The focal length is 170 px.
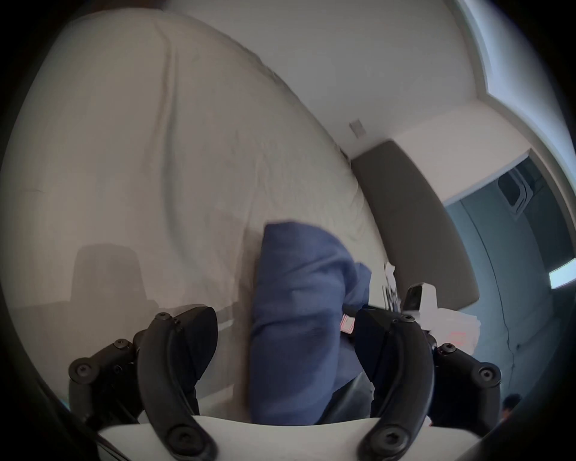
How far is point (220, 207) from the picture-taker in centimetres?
14.4

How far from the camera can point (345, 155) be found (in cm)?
145.2

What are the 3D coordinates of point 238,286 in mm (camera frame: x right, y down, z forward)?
(-40, 44, 128)

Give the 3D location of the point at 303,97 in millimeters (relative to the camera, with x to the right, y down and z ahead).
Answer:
(116, -1021, 1048)

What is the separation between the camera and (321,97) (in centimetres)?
104.4

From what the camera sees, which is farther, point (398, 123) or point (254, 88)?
point (398, 123)

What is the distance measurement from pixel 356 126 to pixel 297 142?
47.84 inches

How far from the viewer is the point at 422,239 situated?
2.730 feet

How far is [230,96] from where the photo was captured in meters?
0.241

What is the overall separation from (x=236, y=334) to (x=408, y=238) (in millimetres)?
1122

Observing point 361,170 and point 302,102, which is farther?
point 361,170

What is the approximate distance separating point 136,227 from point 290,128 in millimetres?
468

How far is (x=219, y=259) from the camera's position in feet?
0.405

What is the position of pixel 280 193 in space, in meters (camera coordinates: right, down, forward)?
(-0.011, -0.053, 0.234)

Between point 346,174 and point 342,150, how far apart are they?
0.749m

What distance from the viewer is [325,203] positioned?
37.5 cm

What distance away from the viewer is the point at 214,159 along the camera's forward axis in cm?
15.8

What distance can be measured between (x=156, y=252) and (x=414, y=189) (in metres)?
1.346

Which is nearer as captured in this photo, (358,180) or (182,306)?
(182,306)

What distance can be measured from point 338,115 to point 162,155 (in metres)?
1.481

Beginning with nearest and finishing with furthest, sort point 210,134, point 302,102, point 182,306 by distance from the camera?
point 182,306 < point 210,134 < point 302,102

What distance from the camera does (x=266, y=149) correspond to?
259mm

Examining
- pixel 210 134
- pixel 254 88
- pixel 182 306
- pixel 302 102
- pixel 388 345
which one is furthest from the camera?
pixel 302 102
